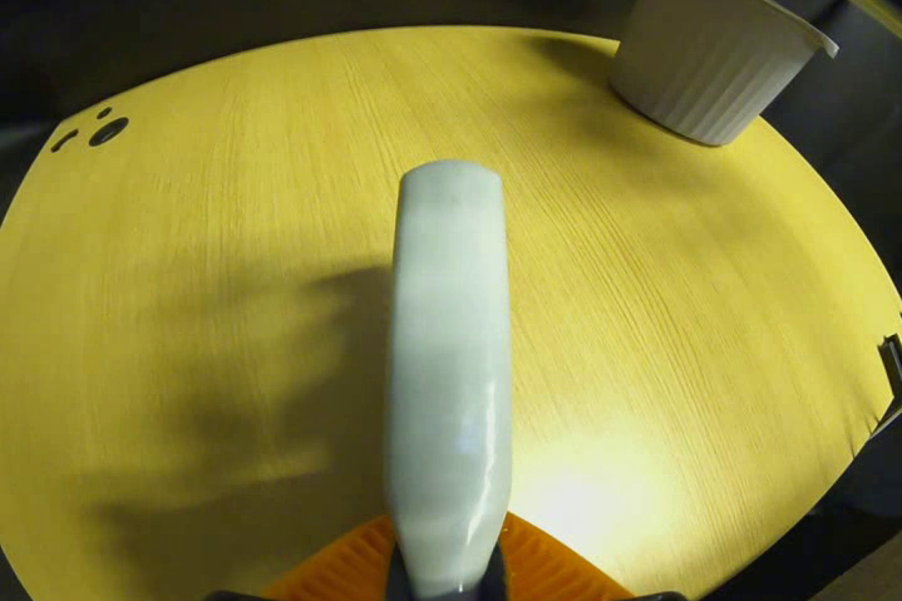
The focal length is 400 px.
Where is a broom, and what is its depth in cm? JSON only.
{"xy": [449, 363], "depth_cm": 10.8}
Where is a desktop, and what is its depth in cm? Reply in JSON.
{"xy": [680, 286], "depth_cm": 25.2}
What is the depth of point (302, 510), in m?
0.18
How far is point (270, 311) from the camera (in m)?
0.22
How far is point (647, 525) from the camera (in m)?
0.19
